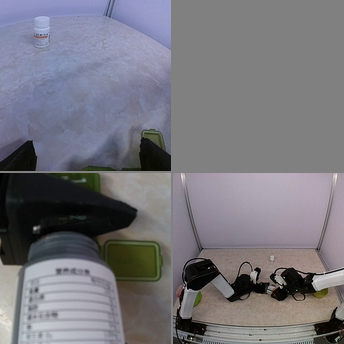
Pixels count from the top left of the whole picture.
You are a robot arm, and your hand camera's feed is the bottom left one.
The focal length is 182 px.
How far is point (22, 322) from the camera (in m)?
0.06
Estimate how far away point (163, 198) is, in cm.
14.5
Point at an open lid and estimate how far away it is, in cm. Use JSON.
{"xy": [132, 260], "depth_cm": 12.1}
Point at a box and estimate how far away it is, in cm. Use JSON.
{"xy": [86, 178], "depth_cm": 13.4}
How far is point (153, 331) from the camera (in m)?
0.12
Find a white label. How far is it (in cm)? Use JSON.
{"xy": [68, 308], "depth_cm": 6.2}
